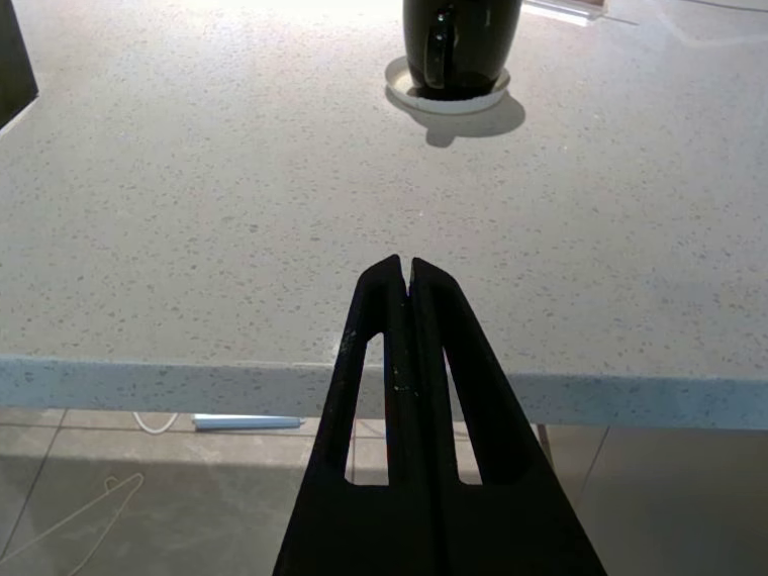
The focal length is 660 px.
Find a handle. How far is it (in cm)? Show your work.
Location: (441, 30)
Opposite edges: (433, 87), (443, 9)
Size in the image = sqrt((443 - 433)^2 + (87 - 9)^2) = 79 px
Physical size: about 5.6 cm
Depth = focal length * physical size / size in the image = 660 * 5.6 / 79 = 46.8 cm
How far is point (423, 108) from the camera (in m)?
0.53
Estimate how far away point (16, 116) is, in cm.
51.5
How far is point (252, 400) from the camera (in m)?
0.34
